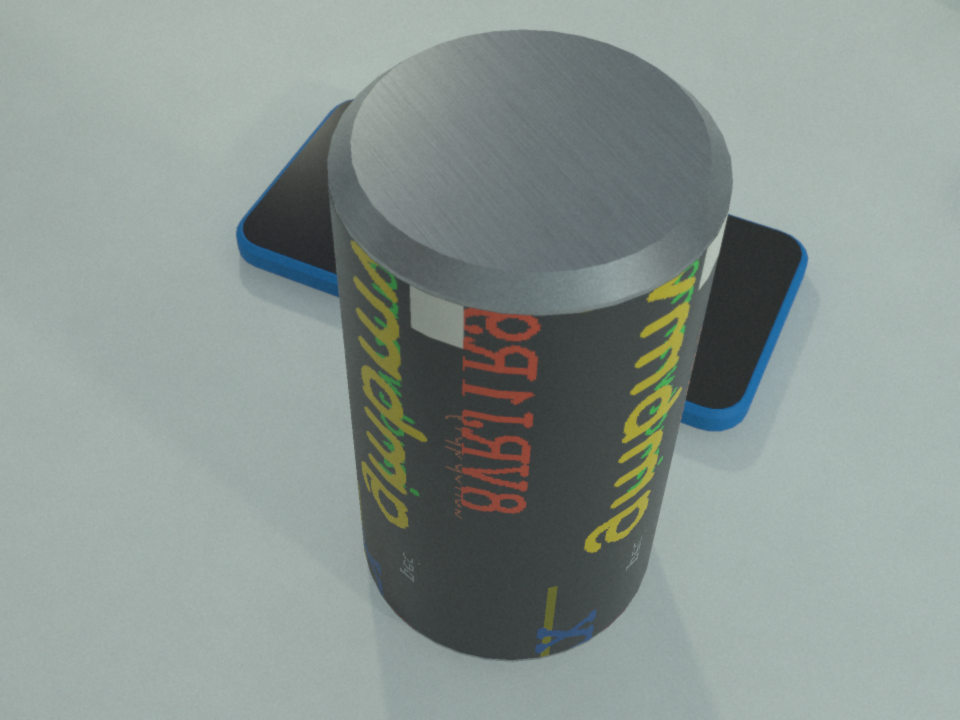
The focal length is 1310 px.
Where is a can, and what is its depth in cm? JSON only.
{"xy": [520, 327], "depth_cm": 19.6}
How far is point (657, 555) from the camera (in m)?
0.30
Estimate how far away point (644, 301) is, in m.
0.20
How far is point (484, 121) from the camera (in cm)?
21.3
